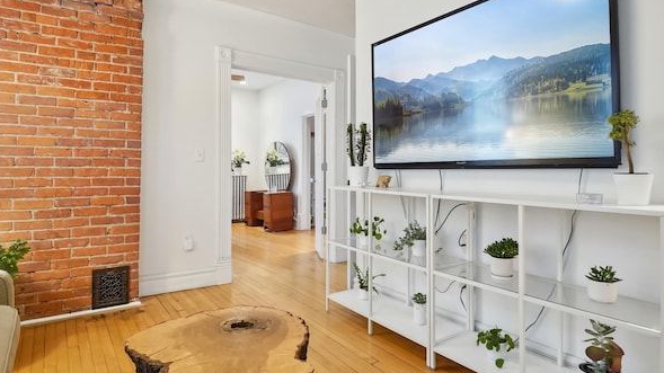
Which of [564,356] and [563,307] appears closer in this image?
[563,307]

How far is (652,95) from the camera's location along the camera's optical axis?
1508 millimetres

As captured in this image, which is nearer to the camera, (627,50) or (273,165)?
(627,50)

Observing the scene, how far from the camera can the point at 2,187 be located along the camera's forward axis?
8.02 feet

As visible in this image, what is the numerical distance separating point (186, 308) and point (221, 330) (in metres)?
1.61

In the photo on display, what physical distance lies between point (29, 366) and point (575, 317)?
2.76m

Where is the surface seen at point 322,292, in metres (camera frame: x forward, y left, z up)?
(3.25, 0.08, -0.90)

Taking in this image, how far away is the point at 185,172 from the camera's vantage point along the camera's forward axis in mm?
3324

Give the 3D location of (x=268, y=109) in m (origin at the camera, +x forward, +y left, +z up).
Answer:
(7.60, 1.28, 1.55)

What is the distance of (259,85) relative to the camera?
24.2 feet

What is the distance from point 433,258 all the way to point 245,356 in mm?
1159

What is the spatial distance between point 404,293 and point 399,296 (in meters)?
0.05

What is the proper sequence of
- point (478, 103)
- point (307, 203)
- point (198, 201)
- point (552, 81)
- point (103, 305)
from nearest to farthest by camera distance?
1. point (552, 81)
2. point (478, 103)
3. point (103, 305)
4. point (198, 201)
5. point (307, 203)

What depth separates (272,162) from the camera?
721 centimetres

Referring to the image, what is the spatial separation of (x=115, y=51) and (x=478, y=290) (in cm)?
301

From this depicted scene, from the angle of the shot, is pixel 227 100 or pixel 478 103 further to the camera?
pixel 227 100

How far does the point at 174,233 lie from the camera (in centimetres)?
328

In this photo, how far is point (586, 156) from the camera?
1.66 meters

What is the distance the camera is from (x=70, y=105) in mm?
2642

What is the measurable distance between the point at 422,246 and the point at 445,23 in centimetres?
136

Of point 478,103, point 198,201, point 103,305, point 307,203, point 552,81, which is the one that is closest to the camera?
point 552,81

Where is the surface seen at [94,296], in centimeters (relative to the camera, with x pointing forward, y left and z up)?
(273, 172, -80)

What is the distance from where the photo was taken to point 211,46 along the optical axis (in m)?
3.43
